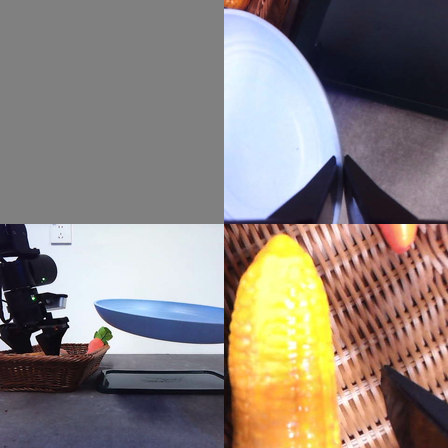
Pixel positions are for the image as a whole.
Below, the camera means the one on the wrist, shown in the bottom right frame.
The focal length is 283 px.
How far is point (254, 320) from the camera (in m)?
0.10
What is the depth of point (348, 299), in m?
0.14
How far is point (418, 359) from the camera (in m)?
0.15
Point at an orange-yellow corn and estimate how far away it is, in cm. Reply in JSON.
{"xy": [284, 362], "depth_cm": 9.4}
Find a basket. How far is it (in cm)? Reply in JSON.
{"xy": [384, 312], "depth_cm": 14.6}
